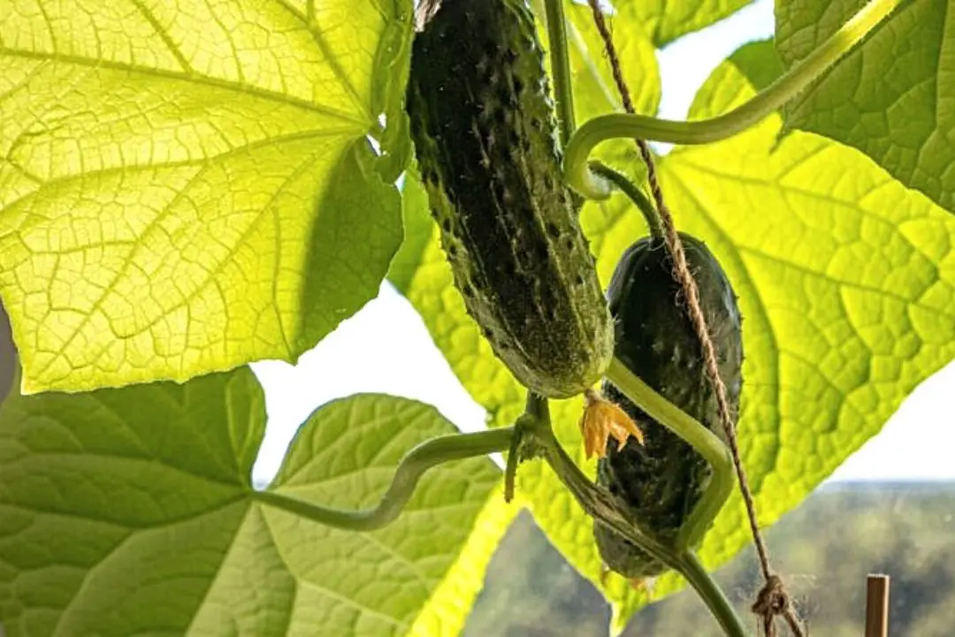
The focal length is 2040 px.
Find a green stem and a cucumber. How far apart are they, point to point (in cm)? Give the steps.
Green stem: pixel (398, 482), depth: about 60.1 cm
Cucumber: pixel (677, 379), depth: about 57.6 cm
Difference in the image plane: about 8.6 cm
Depth difference = 60.1 - 57.6 = 2.5 cm
Total distance = sqrt(difference in the image plane^2 + depth difference^2) = sqrt(8.6^2 + 2.5^2) = 9.0 cm
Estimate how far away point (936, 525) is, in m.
0.78
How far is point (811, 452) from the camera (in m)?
0.67
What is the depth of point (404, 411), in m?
0.69
